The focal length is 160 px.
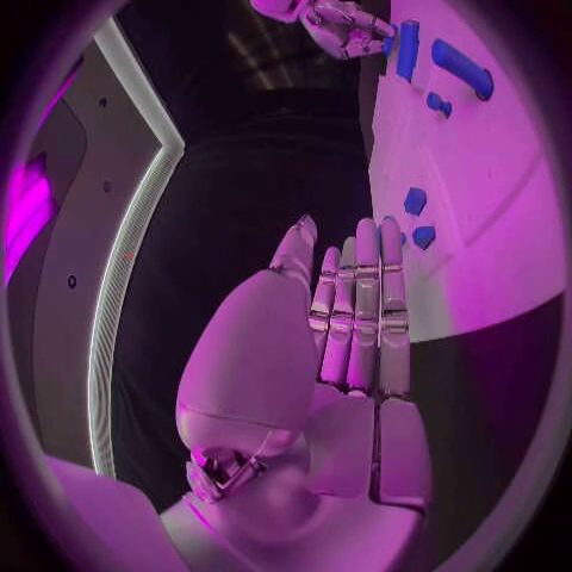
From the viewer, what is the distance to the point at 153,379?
2.279 ft

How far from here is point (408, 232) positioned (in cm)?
16.0

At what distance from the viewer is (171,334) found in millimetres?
755

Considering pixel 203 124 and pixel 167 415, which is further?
pixel 203 124

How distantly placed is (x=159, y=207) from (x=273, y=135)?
3.640 feet

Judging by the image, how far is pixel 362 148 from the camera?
35.16 inches

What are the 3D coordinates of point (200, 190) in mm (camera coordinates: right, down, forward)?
(-655, -578, 1030)

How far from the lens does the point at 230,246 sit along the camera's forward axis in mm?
838

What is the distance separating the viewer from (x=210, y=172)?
42.40 inches

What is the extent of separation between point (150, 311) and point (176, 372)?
394 millimetres

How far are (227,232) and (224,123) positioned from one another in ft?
3.83

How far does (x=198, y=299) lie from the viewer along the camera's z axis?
78.4 cm

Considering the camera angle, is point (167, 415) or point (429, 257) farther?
point (167, 415)

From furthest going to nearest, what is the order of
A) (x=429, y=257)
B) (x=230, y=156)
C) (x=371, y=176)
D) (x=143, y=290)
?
(x=230, y=156) → (x=143, y=290) → (x=371, y=176) → (x=429, y=257)

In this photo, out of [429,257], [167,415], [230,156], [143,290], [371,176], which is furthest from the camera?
[230,156]

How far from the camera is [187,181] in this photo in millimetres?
1106

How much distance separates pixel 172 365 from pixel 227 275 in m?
0.52

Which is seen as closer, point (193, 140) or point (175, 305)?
point (175, 305)

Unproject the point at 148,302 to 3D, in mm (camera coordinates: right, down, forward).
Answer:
(-932, 90, 835)

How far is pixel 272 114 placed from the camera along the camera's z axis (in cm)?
119.5

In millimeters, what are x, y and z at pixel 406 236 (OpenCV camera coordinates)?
(150, -49, 163)

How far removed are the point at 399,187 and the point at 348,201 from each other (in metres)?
0.71

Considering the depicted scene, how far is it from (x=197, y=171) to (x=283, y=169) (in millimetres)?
795
